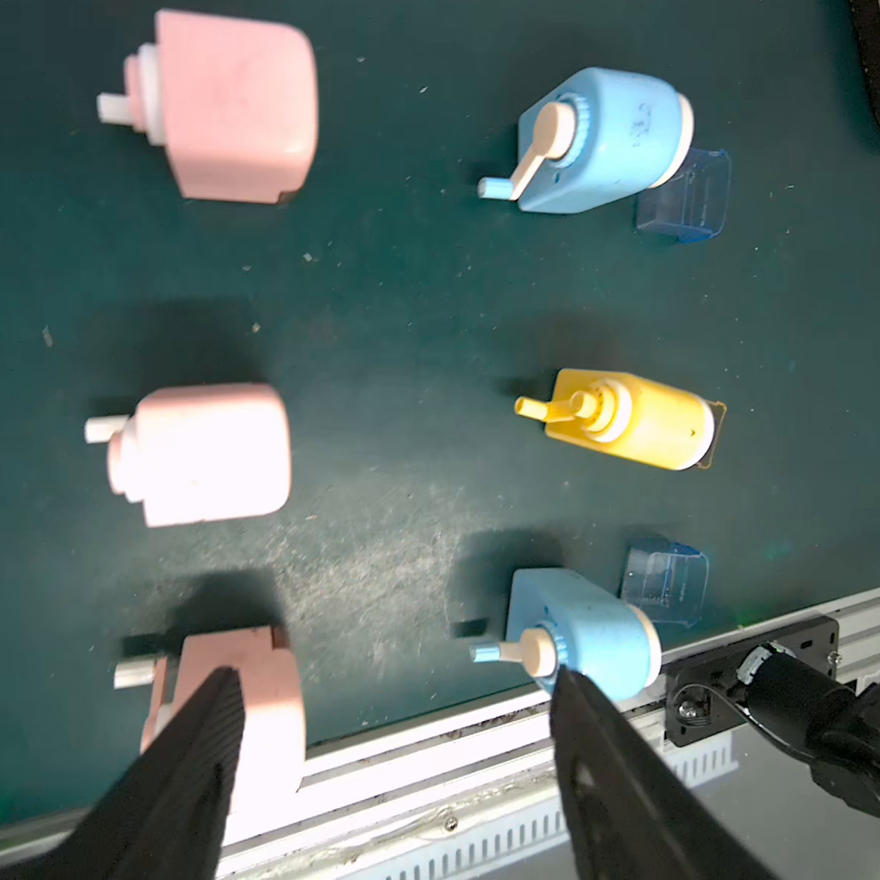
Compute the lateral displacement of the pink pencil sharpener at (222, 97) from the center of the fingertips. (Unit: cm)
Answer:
Best guess: 7 centimeters to the left.
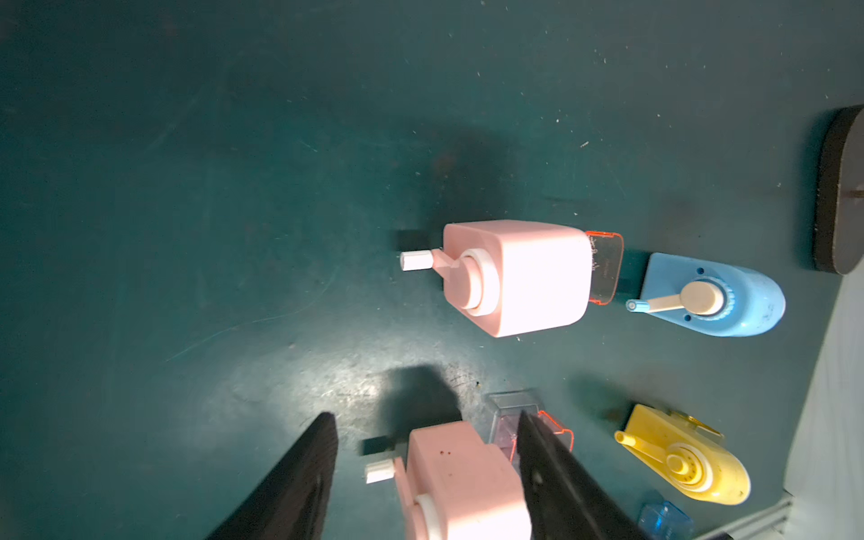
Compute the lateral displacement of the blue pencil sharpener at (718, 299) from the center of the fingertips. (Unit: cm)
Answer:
Best guess: 23 centimeters to the right.
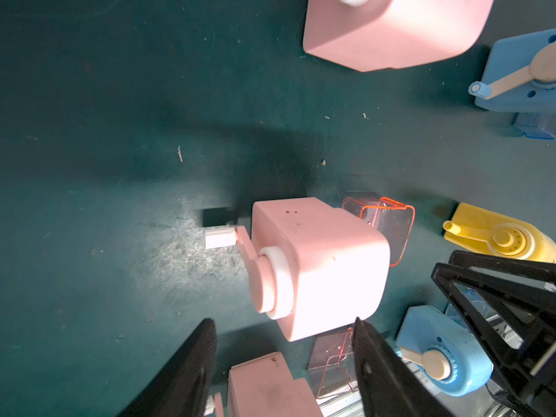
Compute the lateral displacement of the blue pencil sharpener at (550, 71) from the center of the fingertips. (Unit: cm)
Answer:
Best guess: 21 centimeters to the right.
